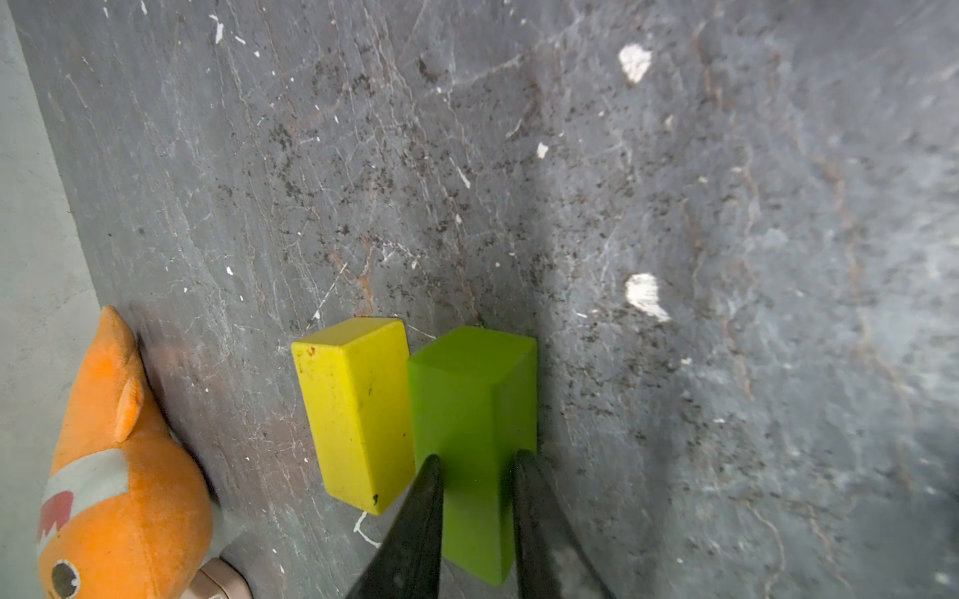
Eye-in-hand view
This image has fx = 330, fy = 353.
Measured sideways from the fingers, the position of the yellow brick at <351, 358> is 4.1 centimeters left.
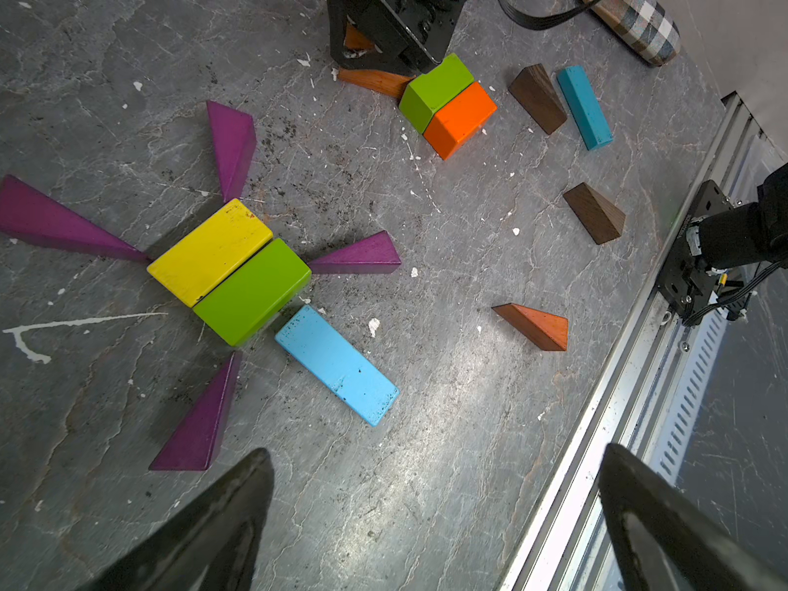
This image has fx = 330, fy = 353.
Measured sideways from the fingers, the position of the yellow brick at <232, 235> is 12.0 centimeters left.
